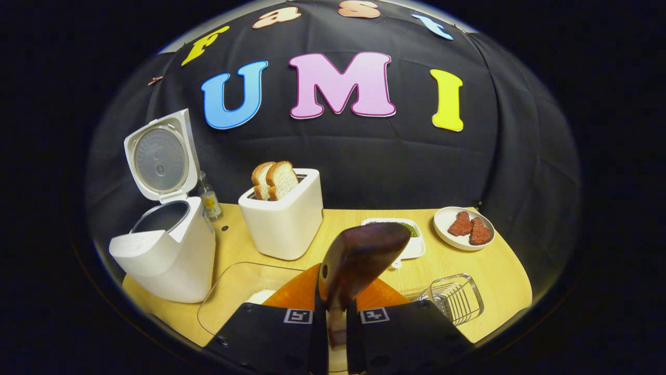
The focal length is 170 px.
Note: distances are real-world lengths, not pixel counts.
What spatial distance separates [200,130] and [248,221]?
0.580 m

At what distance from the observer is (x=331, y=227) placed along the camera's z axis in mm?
453

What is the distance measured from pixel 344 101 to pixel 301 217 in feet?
1.439

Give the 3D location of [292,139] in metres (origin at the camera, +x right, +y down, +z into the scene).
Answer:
(-0.141, -0.202, 0.544)

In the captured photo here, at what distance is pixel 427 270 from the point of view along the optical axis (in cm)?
27.1

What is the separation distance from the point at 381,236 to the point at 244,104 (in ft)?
2.150

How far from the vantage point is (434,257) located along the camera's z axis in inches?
11.75

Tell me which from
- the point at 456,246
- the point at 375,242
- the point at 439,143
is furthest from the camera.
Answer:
the point at 439,143

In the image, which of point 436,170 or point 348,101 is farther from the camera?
point 436,170

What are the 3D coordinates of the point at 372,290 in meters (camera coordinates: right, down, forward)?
(0.025, 0.072, 0.088)

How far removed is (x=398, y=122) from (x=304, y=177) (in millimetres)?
389

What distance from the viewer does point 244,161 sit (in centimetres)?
57.3

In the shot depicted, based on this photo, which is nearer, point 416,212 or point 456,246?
point 456,246

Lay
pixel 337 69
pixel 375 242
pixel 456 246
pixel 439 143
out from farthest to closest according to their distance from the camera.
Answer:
pixel 439 143, pixel 337 69, pixel 456 246, pixel 375 242

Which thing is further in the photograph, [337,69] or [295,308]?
[337,69]

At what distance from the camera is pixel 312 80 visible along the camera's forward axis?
44.8 centimetres

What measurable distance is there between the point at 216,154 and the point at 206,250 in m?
0.472

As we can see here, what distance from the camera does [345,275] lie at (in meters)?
0.062

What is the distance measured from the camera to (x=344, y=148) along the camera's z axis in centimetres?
55.6

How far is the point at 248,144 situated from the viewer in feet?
1.785

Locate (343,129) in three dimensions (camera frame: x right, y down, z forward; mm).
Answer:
(32, -235, 528)

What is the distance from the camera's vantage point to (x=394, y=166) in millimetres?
579

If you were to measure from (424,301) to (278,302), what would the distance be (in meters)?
0.081
